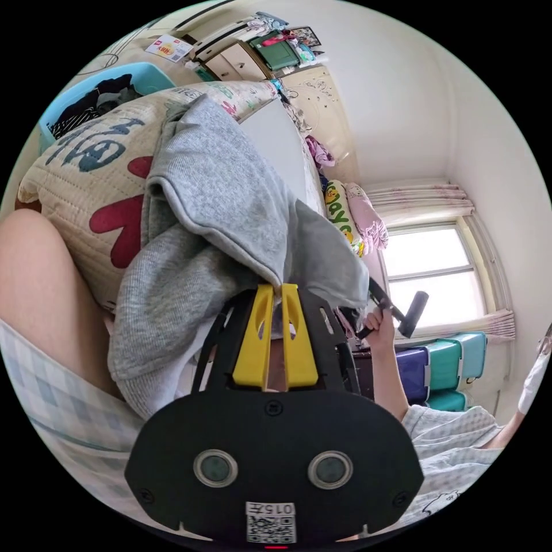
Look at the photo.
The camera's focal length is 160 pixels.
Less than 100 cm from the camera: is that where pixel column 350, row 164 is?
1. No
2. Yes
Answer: 1. No
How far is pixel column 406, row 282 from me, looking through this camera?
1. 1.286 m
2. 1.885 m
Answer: 2. 1.885 m
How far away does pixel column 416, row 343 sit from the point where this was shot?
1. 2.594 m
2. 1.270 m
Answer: 2. 1.270 m
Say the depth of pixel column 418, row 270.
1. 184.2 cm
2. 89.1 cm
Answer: 1. 184.2 cm
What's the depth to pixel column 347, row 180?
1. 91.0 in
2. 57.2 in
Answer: 1. 91.0 in
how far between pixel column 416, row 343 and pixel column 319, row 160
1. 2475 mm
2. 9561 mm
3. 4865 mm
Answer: 1. 2475 mm
